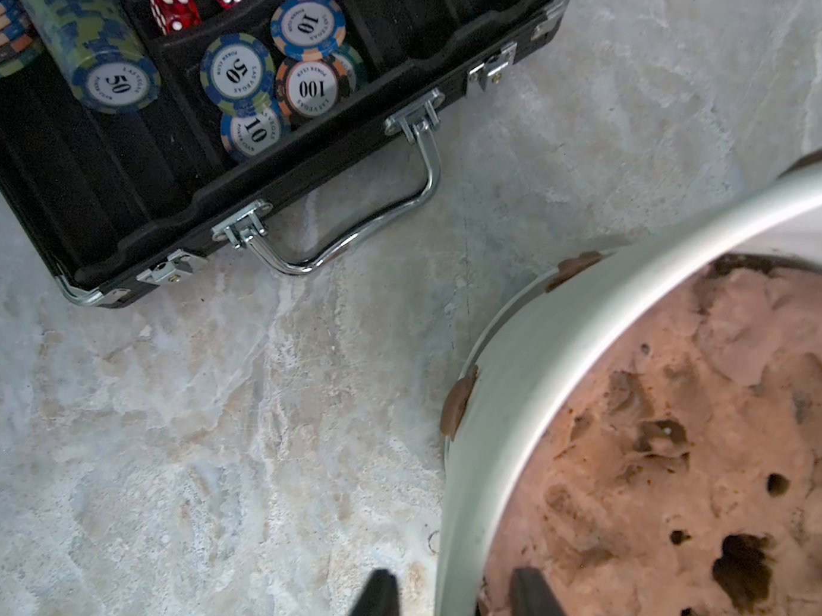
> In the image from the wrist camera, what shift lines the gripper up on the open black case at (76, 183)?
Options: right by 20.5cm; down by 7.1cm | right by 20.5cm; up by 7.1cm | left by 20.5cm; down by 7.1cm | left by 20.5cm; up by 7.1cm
left by 20.5cm; up by 7.1cm
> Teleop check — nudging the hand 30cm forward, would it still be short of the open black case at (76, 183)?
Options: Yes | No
No
